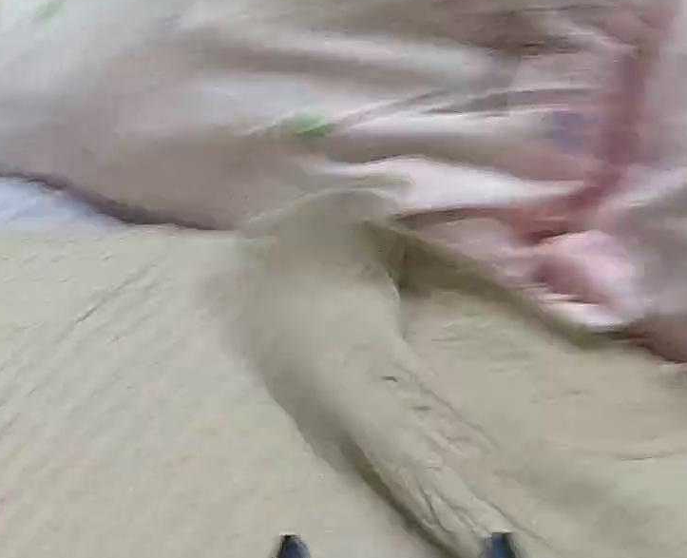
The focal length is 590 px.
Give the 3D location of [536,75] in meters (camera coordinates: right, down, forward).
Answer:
(0.112, -0.129, 0.331)

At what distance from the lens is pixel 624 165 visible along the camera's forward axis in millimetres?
319

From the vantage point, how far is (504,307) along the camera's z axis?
319 mm

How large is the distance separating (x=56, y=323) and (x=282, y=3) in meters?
0.246

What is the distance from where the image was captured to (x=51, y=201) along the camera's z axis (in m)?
0.498

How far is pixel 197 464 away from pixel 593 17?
0.337 metres

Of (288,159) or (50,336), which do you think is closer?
(50,336)

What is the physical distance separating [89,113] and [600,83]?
38.0 cm

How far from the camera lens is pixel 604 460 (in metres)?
0.233

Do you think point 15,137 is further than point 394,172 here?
Yes

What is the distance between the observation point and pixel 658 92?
30.0 centimetres

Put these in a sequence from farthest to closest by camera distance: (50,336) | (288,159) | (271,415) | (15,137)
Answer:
(15,137), (288,159), (50,336), (271,415)

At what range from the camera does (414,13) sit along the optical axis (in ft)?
1.104

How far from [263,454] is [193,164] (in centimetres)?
23.5

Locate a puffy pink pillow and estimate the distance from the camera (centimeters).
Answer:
(497, 37), 32.9 centimeters

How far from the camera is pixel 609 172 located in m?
0.326

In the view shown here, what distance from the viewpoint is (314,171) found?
364 mm

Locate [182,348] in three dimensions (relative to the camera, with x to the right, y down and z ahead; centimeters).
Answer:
(-8.5, 3.4, 30.2)
